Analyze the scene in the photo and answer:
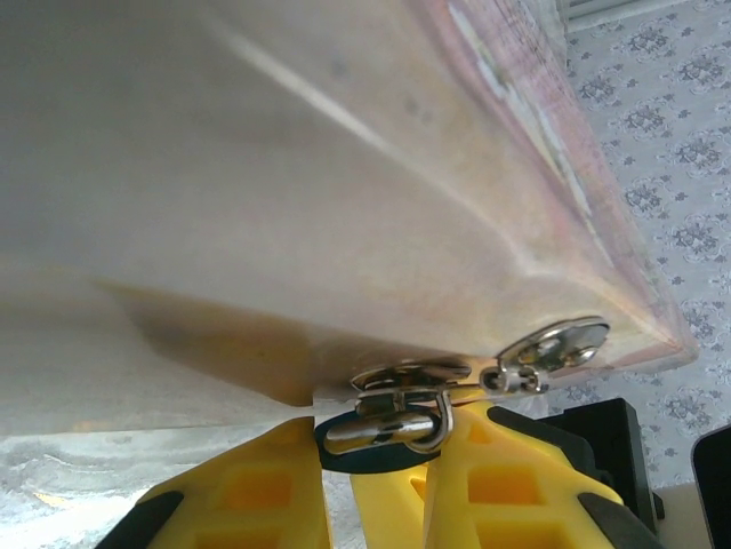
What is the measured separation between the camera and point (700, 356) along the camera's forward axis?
56.3cm

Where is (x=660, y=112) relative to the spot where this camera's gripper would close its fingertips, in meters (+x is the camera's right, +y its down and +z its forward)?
(0.414, -0.260, 0.526)

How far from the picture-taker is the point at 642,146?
627mm

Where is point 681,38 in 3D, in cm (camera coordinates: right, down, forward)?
(44.0, -32.6, 61.3)

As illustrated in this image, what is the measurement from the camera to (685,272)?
58.1cm

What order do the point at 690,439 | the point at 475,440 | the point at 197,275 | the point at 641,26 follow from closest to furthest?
the point at 197,275 → the point at 475,440 → the point at 690,439 → the point at 641,26

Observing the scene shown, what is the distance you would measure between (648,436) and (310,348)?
673mm

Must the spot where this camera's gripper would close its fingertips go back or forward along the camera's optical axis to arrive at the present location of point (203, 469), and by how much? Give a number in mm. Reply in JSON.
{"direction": "back", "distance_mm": 24}

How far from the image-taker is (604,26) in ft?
2.203

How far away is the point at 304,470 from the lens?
0.227ft

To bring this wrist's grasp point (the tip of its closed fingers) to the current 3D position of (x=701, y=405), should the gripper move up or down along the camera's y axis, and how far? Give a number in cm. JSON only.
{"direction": "down", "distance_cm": 12.9}

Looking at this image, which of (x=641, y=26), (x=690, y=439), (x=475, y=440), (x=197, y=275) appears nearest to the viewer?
(x=197, y=275)

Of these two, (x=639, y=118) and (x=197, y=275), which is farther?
(x=639, y=118)

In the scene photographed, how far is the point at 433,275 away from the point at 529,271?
0.015 m

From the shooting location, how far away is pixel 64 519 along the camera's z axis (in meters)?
0.145

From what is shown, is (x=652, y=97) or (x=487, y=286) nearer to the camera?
(x=487, y=286)

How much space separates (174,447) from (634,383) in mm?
619

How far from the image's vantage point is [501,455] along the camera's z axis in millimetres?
73

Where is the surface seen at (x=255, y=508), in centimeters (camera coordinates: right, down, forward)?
(-1.5, 3.2, 6.1)

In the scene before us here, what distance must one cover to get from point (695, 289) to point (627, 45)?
1.205 feet

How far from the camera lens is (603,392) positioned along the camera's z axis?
2.034 ft

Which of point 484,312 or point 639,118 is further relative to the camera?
point 639,118

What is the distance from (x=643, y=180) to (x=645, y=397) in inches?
11.72

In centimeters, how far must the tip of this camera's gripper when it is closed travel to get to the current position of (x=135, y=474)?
11.8

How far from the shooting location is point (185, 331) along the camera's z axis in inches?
2.58

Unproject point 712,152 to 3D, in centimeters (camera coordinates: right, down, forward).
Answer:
(45.6, -15.9, 57.9)

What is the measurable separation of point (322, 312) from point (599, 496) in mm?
46
